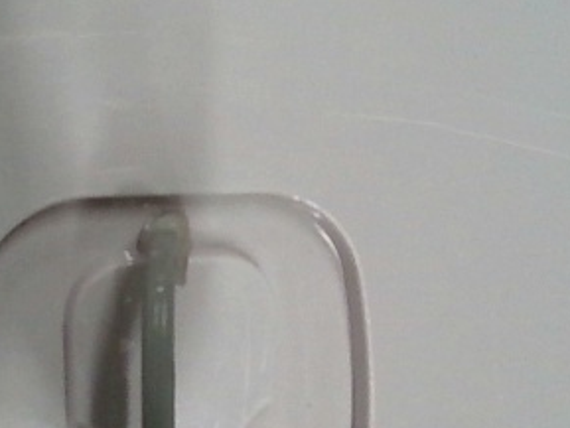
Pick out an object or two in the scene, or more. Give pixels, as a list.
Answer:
- clear handle [160,330]

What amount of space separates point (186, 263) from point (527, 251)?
0.13 meters

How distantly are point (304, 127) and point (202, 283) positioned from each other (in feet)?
0.18

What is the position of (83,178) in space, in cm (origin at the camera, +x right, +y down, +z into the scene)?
(-5.5, -1.0, 20.6)

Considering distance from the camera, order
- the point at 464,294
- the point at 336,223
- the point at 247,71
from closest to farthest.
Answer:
the point at 247,71
the point at 336,223
the point at 464,294

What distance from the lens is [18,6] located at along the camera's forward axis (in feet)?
0.64

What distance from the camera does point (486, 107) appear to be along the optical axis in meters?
0.26

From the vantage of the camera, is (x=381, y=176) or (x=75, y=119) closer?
(x=75, y=119)

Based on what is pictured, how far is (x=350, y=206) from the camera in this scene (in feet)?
0.79

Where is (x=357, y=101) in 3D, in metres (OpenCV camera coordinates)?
(0.022, -0.034, 0.236)

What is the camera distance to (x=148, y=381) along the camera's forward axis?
0.17m

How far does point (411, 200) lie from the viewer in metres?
0.25

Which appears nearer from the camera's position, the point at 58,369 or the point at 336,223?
the point at 58,369

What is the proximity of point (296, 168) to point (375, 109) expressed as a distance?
3.1 cm

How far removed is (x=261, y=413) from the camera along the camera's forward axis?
23.3cm

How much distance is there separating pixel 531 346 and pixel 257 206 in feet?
0.40

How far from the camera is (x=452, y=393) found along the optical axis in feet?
0.89

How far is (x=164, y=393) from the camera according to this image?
168mm
